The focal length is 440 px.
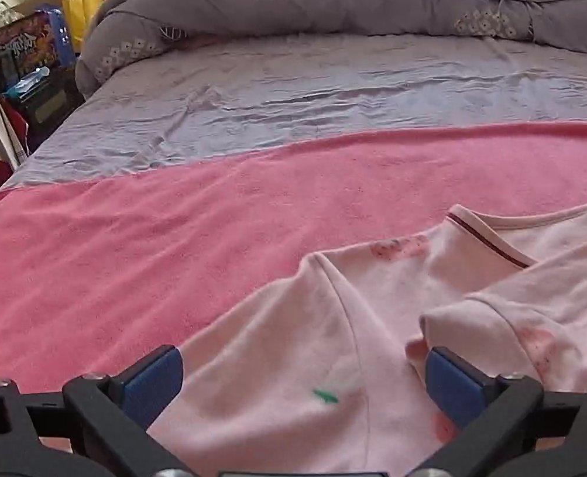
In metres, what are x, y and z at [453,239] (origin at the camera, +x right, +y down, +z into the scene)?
(0.094, 0.000, 0.246)

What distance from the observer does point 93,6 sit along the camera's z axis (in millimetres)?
1857

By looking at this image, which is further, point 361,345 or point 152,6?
point 152,6

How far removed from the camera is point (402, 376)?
185 millimetres

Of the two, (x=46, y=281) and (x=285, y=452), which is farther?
(x=46, y=281)

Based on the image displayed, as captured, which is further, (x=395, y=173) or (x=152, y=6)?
(x=152, y=6)

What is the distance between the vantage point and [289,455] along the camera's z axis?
0.160 meters

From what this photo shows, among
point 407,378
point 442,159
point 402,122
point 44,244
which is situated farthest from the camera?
point 402,122

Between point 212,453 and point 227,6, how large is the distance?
871 millimetres

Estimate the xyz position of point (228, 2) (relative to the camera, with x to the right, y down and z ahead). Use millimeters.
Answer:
(-136, -487, 805)

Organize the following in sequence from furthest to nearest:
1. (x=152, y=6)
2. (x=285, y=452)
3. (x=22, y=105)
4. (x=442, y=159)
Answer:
(x=22, y=105)
(x=152, y=6)
(x=442, y=159)
(x=285, y=452)

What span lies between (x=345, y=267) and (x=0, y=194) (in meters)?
0.378

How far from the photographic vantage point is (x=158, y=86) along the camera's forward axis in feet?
2.220

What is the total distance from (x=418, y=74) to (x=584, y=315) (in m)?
0.481

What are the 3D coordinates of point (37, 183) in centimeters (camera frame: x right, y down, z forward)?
(-28.5, -6.2, 42.5)

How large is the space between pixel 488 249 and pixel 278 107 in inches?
14.00

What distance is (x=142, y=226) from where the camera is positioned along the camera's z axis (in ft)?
1.061

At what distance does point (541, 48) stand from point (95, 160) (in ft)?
2.719

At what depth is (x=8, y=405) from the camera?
0.243 feet

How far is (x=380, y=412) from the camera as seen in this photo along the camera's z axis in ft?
0.556

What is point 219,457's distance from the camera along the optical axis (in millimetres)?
157

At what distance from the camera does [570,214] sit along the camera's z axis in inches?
10.95

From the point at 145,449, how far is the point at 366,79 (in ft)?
1.949
